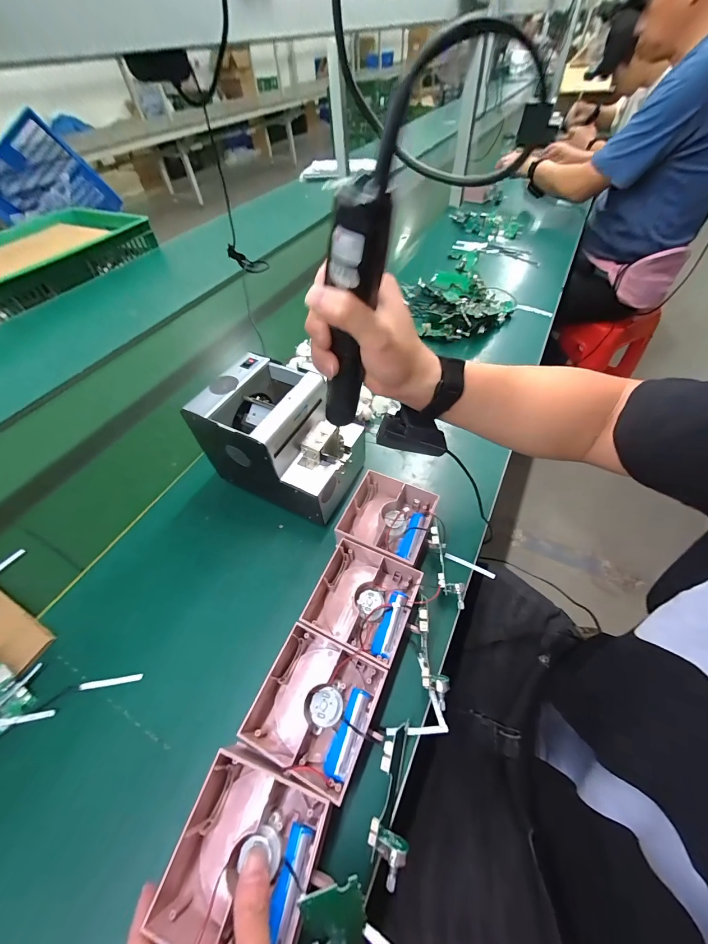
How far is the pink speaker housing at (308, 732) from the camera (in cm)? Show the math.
Opposite edges: (350, 648), (285, 771)
Real size parallel to the image plane ≈ 13.0 cm
Size in the image = √((350 - 285)² + (771 - 648)²) = 139 px
Focal length ≈ 330 px
Distance from the camera = focal length × real size / size in the image = 330 × 13.0 / 139 = 30.9 cm
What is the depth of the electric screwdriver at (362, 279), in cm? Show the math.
Opposite edges: (369, 176), (332, 423)
Real size parallel to the image plane ≈ 20.9 cm
Size in the image = √((369 - 332)² + (423 - 176)²) = 250 px
Distance from the camera = focal length × real size / size in the image = 330 × 20.9 / 250 = 27.6 cm
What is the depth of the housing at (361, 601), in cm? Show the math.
Opposite edges: (318, 580), (406, 622)
Real size parallel to the image plane ≈ 10.8 cm
Size in the image = √((406 - 318)² + (622 - 580)²) = 98 px
Distance from the camera = focal length × real size / size in the image = 330 × 10.8 / 98 = 36.4 cm
